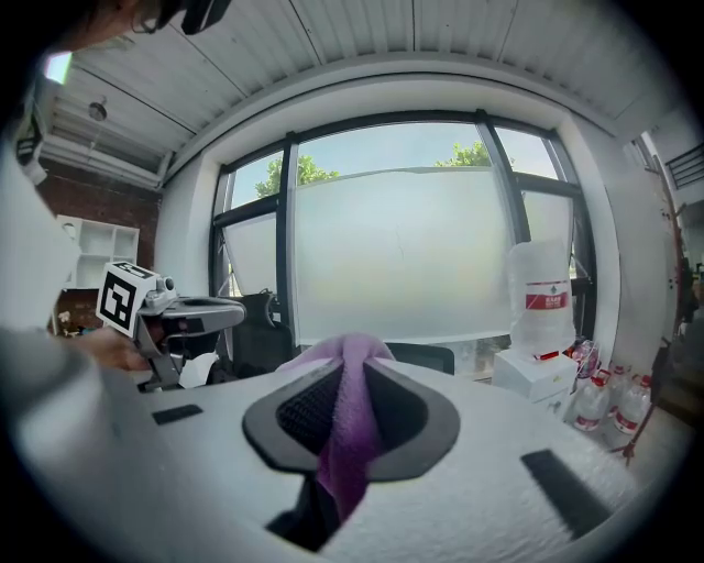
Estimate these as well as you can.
measured distance point x=228, y=173 to point x=255, y=316 (cm) = 185.9
point x=460, y=306 depth value (cm) = 100.5
extra camera distance point x=228, y=173 compared to point x=330, y=266 (cm) = 27.5
point x=337, y=290 range from camera (cm) = 119.7
depth margin point x=366, y=272 over point x=255, y=316 (cm) = 36.4
point x=460, y=306 ↔ point x=337, y=290 distance (cm) = 86.9
camera depth of point x=438, y=283 (cm) = 104.0
